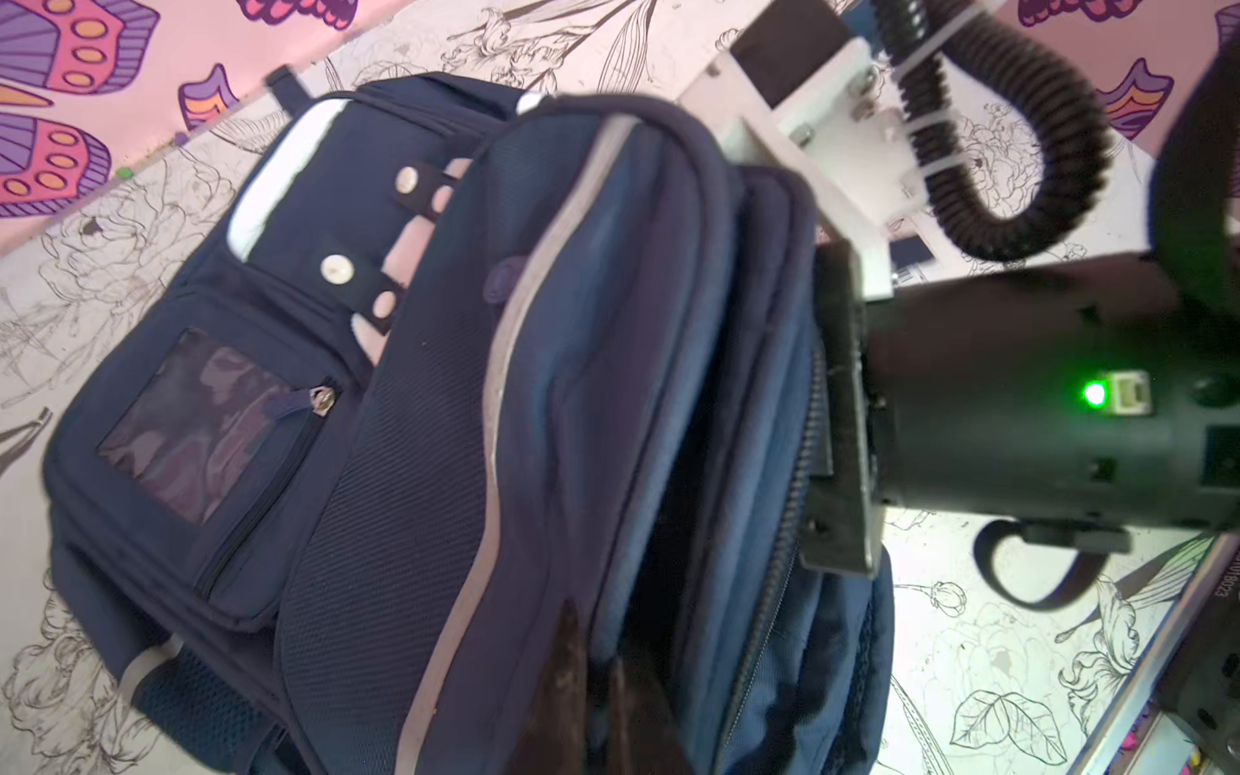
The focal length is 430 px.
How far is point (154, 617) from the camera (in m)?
0.205
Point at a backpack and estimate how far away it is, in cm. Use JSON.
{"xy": [286, 498], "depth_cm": 20.7}
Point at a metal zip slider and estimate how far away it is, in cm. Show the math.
Location: (316, 399)
Opposite edges: (264, 404), (335, 400)
Apparent size = √((335 − 264)² + (404 − 400)²) = 71 px
Actual size ≈ 3.6 cm
Depth = focal length × actual size ÷ apparent size = 430 × 3.6 ÷ 71 = 21.8 cm
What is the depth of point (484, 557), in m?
0.127
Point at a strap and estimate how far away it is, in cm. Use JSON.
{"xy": [281, 82], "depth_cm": 36.7}
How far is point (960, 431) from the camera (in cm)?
9.5
